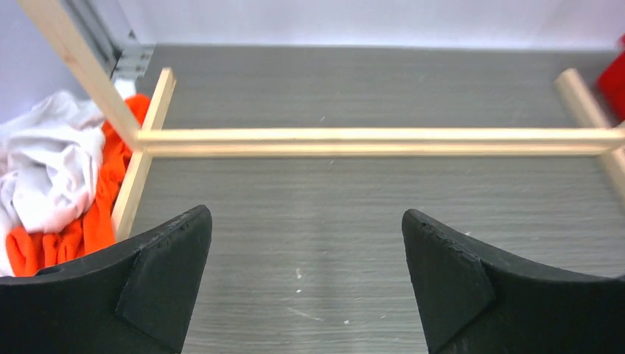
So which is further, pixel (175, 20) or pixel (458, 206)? pixel (175, 20)
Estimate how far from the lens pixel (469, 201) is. about 378 mm
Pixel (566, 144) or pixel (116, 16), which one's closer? pixel (566, 144)
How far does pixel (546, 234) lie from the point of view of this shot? about 357 mm
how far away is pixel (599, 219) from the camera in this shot about 367 mm
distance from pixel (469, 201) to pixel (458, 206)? about 17 mm
